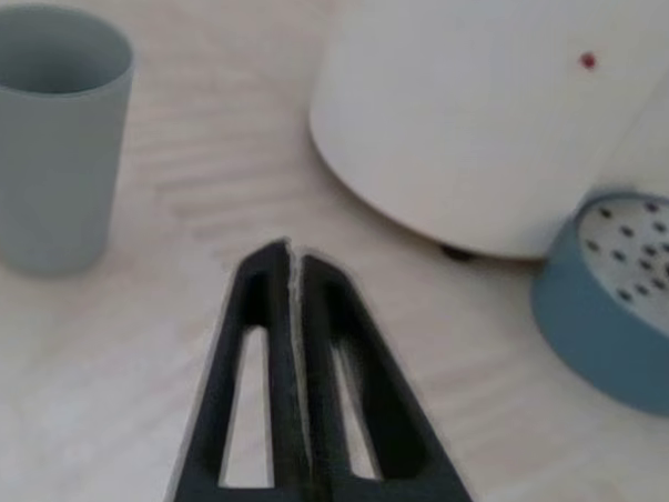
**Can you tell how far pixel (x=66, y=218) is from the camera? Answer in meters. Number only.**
0.331

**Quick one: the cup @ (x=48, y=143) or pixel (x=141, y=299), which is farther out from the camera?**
pixel (x=141, y=299)

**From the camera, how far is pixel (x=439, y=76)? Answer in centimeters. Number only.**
38.1

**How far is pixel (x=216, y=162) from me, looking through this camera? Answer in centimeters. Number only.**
46.3

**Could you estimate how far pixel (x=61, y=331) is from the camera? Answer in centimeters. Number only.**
33.2

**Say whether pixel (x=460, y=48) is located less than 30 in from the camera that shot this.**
Yes

